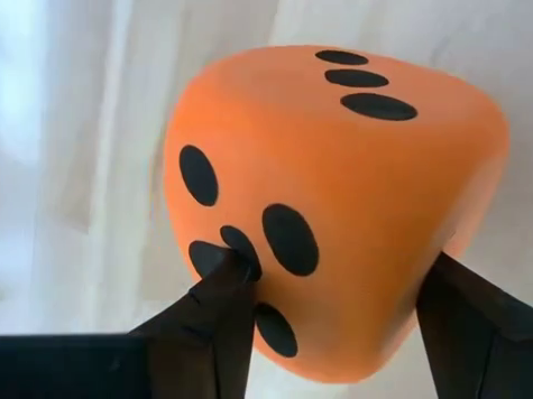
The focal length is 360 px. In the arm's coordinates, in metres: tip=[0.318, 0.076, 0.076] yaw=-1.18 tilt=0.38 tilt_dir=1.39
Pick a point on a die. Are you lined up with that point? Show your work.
Die: at (337, 146)
Going straight down, the gripper lands at: (323, 264)
Gap right in the image ≈ 0.010 m
Gap up in the image ≈ 0.036 m
Image right, in the arm's axes = (cos(yaw), sin(yaw)) = (cos(-1.18), sin(-1.18)) = (0.381, -0.925)
Image up, in the arm's axes = (-sin(yaw), cos(yaw)) = (0.925, 0.381)
Move = gap right × image right + gap up × image up = 0.010 × (0.381, -0.925) + 0.036 × (0.925, 0.381) = (0.037, 0.004) m
Goal = tip + move = (0.318, 0.076) + (0.037, 0.004) = (0.355, 0.080) m
Length of the move = √(0.037² + 0.004²) = 0.037 m
Lined up (within 0.02 m)? 0.037 ≥ 0.02, so no
